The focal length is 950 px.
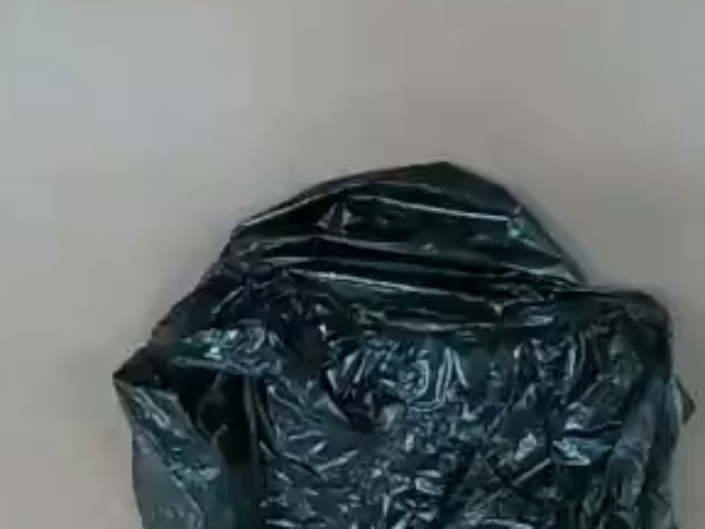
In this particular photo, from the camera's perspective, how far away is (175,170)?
576 mm

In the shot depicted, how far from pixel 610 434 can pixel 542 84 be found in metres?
0.210

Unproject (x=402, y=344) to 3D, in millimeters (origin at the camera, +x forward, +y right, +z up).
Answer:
(561, 29, -48)

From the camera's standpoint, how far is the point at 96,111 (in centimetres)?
57.3

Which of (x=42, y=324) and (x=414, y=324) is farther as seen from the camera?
(x=42, y=324)

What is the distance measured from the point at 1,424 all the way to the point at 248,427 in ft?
0.531

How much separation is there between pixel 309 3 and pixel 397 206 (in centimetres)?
12.9

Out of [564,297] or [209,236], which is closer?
[564,297]

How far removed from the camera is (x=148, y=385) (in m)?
0.536

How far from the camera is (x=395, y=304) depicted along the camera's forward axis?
0.550m

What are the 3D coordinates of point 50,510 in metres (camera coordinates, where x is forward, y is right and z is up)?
(0.606, -0.198, -0.161)

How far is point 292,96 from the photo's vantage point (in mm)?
569

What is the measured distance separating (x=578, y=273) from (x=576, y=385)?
69 mm

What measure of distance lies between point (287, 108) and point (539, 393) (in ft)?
0.743

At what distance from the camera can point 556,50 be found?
1.850ft

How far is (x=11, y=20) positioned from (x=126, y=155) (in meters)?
0.101

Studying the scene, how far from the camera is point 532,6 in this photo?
0.561 m

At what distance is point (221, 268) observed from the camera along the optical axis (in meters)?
0.551

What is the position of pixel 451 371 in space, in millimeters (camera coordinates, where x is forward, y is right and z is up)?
(569, 59, -64)

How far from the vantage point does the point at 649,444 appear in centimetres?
54.1
